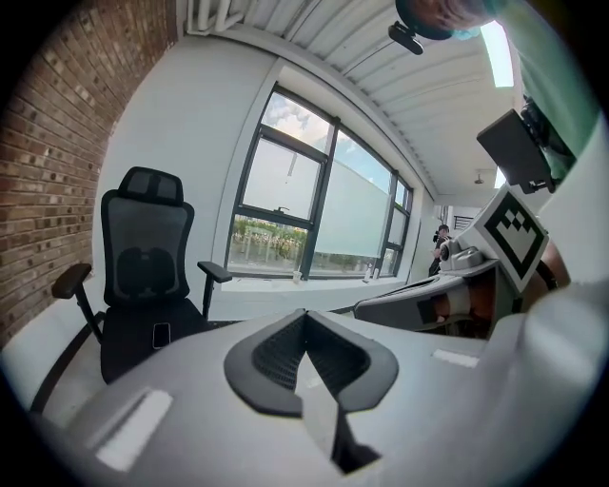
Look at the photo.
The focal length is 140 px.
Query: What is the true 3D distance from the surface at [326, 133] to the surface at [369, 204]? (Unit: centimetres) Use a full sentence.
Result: The distance from the surface at [326, 133] to the surface at [369, 204] is 124 cm.
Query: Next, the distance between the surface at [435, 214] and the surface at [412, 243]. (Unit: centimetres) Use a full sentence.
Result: Going straight from the surface at [435, 214] to the surface at [412, 243] covers 187 cm.
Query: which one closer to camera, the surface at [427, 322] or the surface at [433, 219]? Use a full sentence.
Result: Measured from the camera, the closer of the surface at [427, 322] and the surface at [433, 219] is the surface at [427, 322].
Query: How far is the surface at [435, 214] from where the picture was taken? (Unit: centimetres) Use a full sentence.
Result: The distance between the lens and the surface at [435, 214] is 340 cm.
